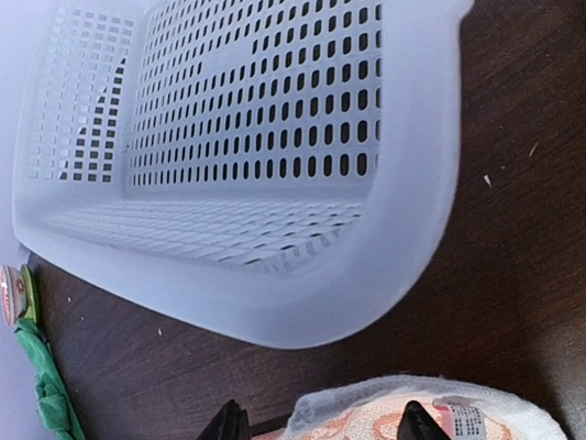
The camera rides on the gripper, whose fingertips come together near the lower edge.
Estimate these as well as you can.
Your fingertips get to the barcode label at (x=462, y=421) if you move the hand 0.056 metres right, 0.036 metres down and 0.020 metres forward.
